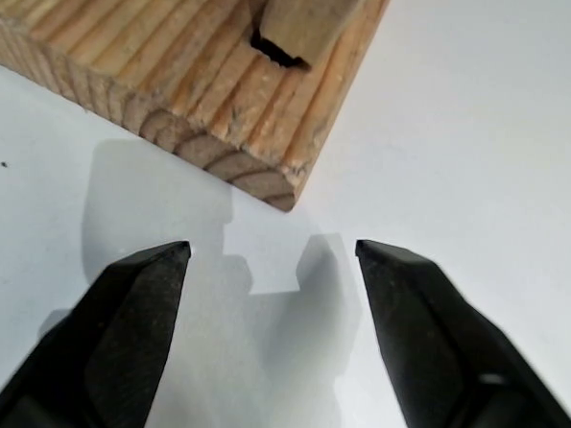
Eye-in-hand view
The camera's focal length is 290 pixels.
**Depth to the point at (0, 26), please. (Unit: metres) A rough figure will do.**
0.09 metres

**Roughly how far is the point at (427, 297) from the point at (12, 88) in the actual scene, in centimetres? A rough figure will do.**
16 centimetres

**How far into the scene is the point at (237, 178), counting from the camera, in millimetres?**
113 millimetres

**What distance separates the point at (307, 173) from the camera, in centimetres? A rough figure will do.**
10 centimetres

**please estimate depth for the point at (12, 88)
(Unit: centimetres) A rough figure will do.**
11 centimetres

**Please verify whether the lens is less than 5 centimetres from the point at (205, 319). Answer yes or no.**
no

